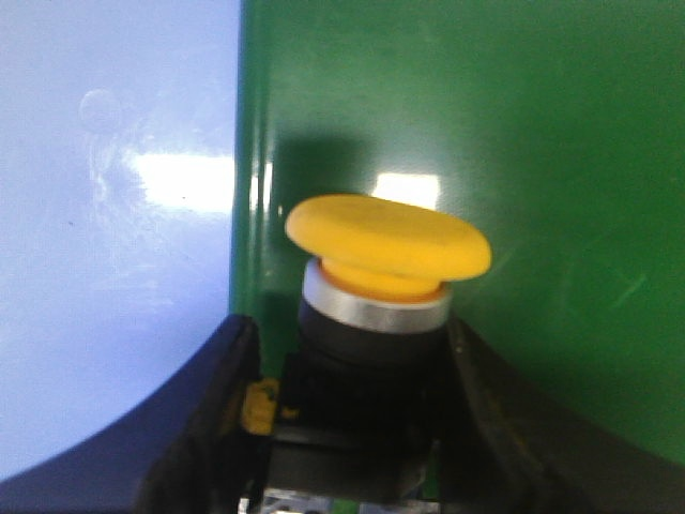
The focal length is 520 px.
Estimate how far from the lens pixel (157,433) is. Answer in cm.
Depth: 7.3 cm.
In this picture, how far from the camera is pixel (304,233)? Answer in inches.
The camera is 4.3 in from pixel (304,233).
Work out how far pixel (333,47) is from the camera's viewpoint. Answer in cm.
The camera is 13.9 cm from pixel (333,47).
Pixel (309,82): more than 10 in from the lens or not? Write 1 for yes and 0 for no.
0
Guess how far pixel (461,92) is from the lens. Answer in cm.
Somewhere near 14.1 cm.
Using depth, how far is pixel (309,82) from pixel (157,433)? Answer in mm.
roughly 96 mm
